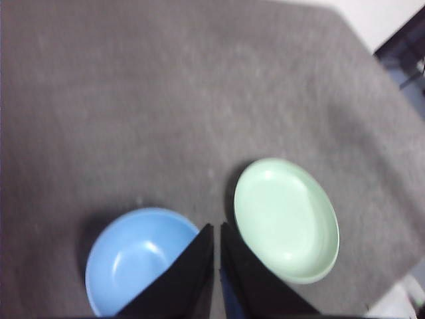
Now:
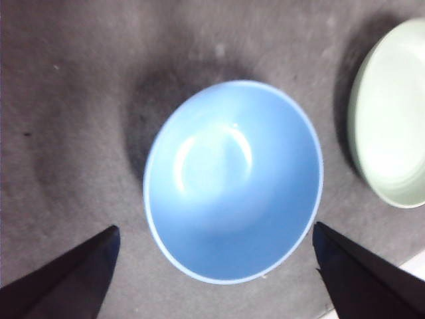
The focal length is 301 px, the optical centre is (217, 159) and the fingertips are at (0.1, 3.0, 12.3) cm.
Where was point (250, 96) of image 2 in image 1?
[158, 221]
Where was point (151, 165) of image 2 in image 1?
[88, 274]
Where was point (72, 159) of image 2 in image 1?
[44, 283]
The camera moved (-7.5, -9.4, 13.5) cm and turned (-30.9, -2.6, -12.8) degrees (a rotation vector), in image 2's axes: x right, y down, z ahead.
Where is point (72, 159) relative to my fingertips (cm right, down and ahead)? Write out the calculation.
In image 1: (44, 283)
Lens distortion: small
Corrected for the turn = (44, 283) rotated by (30.9, 2.6, 12.8) degrees = (63, 77)
Shift in y = 77 - 159 = -82 px
Pixels from centre = 77 - 159 = -82 px
Depth = (focal length * move down - pixels from centre * move ahead) / shift = (301 * (-9.4) - (-82) * 13.5) / (-82) = (-2829.4 - (-1107)) / (-82) = -1722.4 / (-82) = 21.0 cm
Right of the camera = (x - centre x) * depth / focal length = (72 - 217) * 21.0 / 301 = -10.1 cm
Down from the camera = (y - centre y) * depth / focal length = (159 - 159) * 21.0 / 301 = 0.0 cm
From the fingertips = (right, down, depth) - fingertips = (-10.1, 0.0, 21.0) - (0.1, 3.0, 12.3) = (-10.2, -3.0, 8.7) cm
Would closing now pinch that exact spot? no
